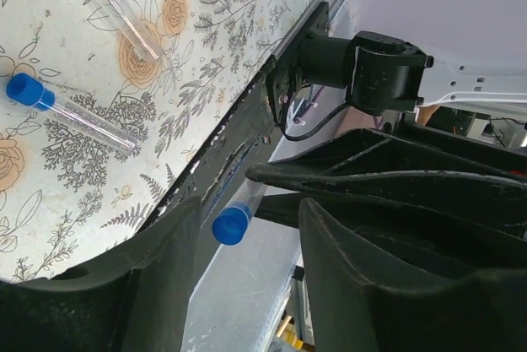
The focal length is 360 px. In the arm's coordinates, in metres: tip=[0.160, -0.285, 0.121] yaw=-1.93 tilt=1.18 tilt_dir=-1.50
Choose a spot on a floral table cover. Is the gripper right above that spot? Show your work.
Floral table cover: pixel (21, 197)
Going straight down, the gripper lands at: (58, 147)
Offset right in the picture ≈ -0.026 m
Offset up in the picture ≈ -0.017 m
Picture right, in the arm's axes = (cos(yaw), sin(yaw)) = (cos(-1.93), sin(-1.93)) = (-0.352, -0.936)
Picture up, in the arm's axes = (-sin(yaw), cos(yaw)) = (0.936, -0.352)
Move = offset right * picture right + offset up * picture up = -0.026 * (-0.352, -0.936) + (-0.017) * (0.936, -0.352) = (-0.007, 0.030) m
Target = tip + move = (0.160, -0.285) + (-0.007, 0.030) = (0.153, -0.255) m
Length of the move = sqrt((-0.007)^2 + 0.030^2) = 0.031 m
Lined up (within 0.02 m)? 0.031 >= 0.02, so no
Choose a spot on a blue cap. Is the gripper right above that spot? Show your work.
Blue cap: pixel (26, 90)
Going straight down, the gripper lands at: (58, 147)
Offset right in the picture ≈ -0.015 m
Offset up in the picture ≈ 0.037 m
Picture right, in the arm's axes = (cos(yaw), sin(yaw)) = (cos(-1.93), sin(-1.93)) = (-0.352, -0.936)
Picture up, in the arm's axes = (-sin(yaw), cos(yaw)) = (0.936, -0.352)
Move = offset right * picture right + offset up * picture up = -0.015 * (-0.352, -0.936) + 0.037 * (0.936, -0.352) = (0.040, 0.001) m
Target = tip + move = (0.160, -0.285) + (0.040, 0.001) = (0.200, -0.284) m
Length of the move = sqrt(0.040^2 + 0.001^2) = 0.040 m
Lined up (within 0.02 m)? 0.040 >= 0.02, so no
